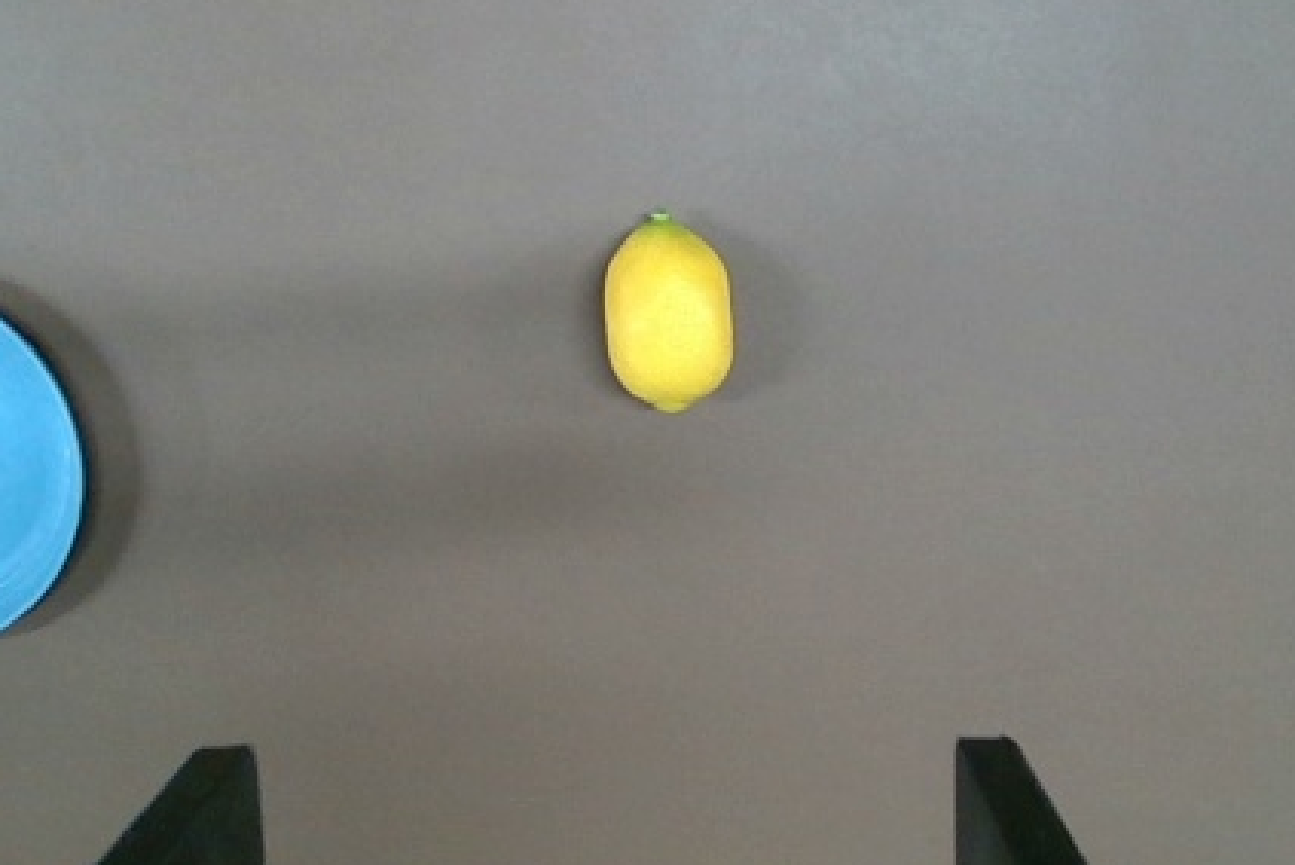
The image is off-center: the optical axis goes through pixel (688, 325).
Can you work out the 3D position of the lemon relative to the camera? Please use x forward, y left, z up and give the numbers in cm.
53.2, 0.8, 0.3
